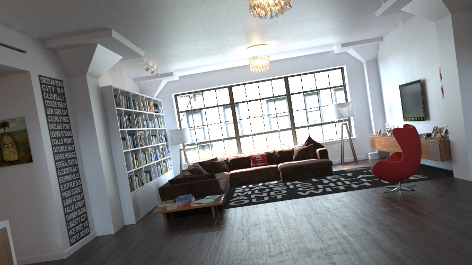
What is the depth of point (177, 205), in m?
7.56
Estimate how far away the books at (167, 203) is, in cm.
793.5
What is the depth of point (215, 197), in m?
7.86
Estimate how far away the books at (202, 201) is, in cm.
754.3
